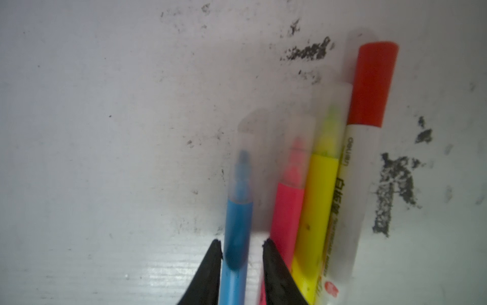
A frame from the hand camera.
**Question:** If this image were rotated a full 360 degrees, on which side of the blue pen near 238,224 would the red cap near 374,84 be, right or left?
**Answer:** right

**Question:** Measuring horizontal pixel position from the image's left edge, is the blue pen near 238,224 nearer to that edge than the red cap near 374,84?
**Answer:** yes

